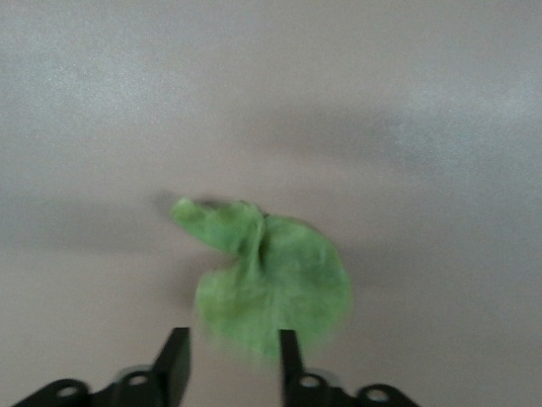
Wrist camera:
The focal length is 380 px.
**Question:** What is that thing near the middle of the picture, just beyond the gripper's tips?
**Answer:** It looks like a crinkled green lettuce leaf, either real or a toy one.

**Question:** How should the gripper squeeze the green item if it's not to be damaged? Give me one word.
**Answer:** Gently

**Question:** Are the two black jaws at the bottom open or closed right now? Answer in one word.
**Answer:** Open

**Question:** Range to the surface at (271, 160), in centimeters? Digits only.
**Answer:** 26.9

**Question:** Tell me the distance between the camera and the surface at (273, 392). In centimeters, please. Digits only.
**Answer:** 31.5

